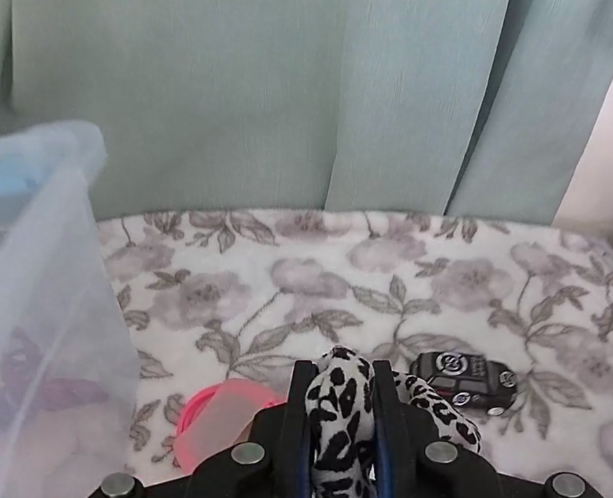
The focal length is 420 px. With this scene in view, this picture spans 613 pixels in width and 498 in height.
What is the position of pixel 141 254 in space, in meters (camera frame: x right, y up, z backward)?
(-0.142, -0.004, -0.341)

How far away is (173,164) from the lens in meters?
0.33

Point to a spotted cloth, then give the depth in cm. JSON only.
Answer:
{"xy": [339, 452], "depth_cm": 8.6}

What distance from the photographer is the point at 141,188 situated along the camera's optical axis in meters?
0.34

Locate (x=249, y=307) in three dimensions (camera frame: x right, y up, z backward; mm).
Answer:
(-41, -42, -297)

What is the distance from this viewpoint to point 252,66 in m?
0.27

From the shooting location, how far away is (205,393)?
0.21 metres

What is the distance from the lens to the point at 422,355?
244 millimetres

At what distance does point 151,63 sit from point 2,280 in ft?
0.67

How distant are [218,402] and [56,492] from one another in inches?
4.09

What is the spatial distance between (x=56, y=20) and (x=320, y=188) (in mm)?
250

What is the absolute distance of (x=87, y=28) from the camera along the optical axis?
0.740 feet

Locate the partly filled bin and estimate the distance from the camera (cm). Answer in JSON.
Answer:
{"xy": [18, 288], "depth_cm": 10.0}

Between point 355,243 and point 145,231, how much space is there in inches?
7.41

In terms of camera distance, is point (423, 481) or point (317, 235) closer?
point (423, 481)

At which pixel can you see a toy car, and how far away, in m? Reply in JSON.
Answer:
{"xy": [465, 377], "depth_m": 0.224}

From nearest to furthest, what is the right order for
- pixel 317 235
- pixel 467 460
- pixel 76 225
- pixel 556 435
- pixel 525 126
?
pixel 467 460
pixel 76 225
pixel 556 435
pixel 525 126
pixel 317 235

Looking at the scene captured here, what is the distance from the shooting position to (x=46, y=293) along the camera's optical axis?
12.8 cm

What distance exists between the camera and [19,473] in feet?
0.31

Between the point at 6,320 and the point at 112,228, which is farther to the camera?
the point at 112,228
